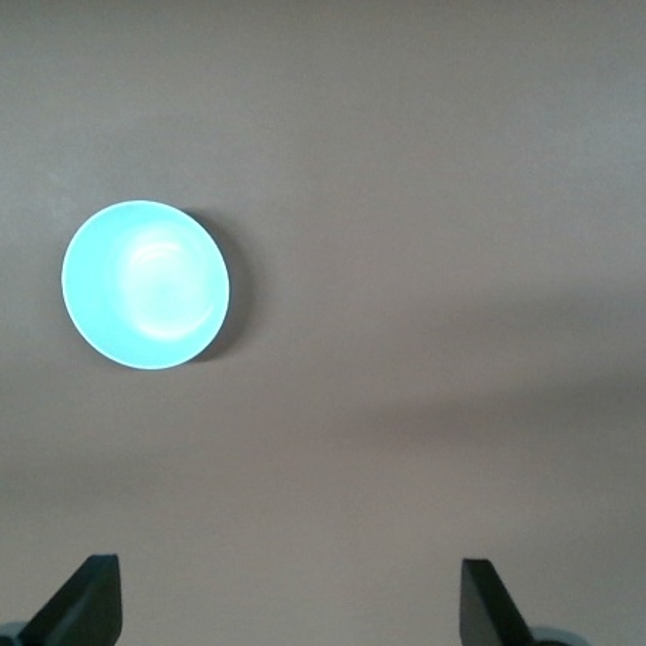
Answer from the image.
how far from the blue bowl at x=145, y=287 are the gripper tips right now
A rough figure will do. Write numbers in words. Three hundred thirty-eight millimetres
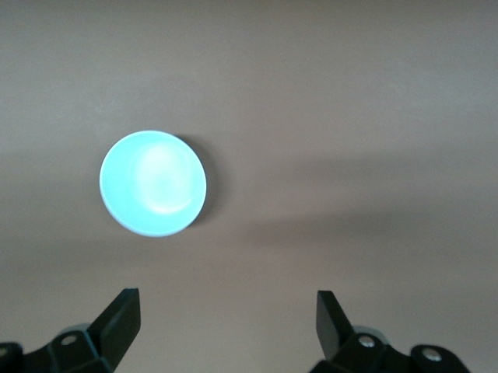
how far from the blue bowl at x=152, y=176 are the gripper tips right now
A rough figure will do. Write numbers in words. Two hundred fifty millimetres
